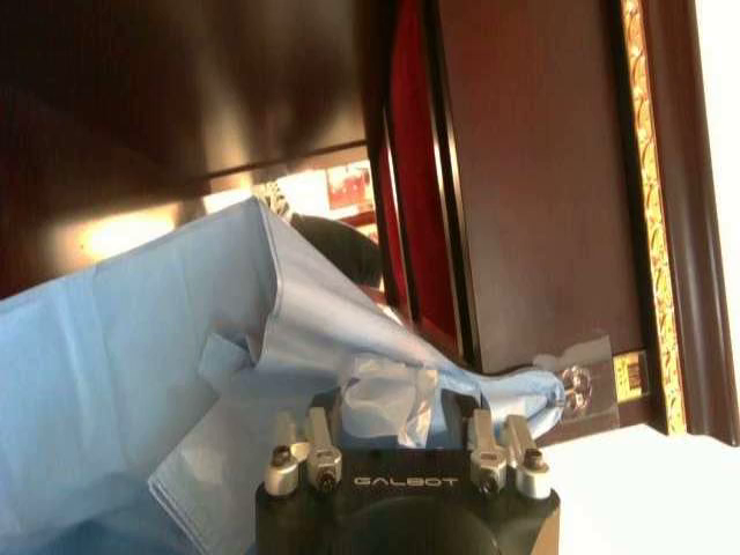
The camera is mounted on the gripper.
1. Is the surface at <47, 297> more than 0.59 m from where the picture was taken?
no
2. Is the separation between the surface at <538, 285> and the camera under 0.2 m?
no
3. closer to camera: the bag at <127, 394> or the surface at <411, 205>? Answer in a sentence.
That's the bag at <127, 394>.
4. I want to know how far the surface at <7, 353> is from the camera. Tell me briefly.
Looks like 0.237 m.
